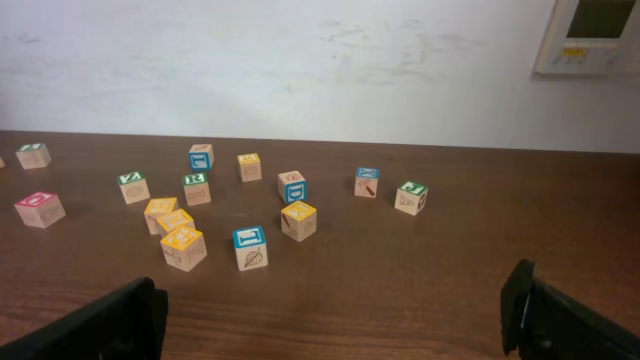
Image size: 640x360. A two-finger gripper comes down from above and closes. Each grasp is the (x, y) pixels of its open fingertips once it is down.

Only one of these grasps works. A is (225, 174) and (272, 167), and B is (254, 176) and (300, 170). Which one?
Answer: A

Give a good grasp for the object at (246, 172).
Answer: [[225, 175], [275, 170]]

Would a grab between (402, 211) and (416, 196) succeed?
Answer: Yes

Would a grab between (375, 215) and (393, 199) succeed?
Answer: No

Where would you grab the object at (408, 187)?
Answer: [[390, 208], [428, 197]]

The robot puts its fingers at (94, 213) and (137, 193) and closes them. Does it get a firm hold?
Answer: No

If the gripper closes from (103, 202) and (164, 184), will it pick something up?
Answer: Yes

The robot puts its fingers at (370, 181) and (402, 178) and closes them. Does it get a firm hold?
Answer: No

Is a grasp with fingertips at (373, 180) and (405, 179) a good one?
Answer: No

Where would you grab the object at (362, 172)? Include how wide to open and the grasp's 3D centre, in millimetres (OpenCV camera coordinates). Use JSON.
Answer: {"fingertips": [[348, 189], [382, 186]], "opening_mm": 50, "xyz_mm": [69, 13, 464]}

